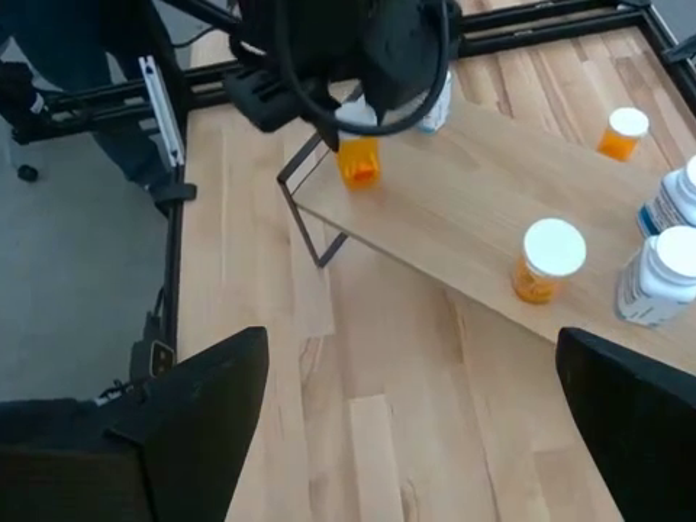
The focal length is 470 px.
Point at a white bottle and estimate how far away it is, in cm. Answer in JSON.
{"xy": [674, 261], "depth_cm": 31.2}
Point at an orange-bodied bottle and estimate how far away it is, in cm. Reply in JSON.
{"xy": [353, 150], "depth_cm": 41.9}
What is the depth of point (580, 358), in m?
0.096
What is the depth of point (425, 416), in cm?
49.9
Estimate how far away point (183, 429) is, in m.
0.069
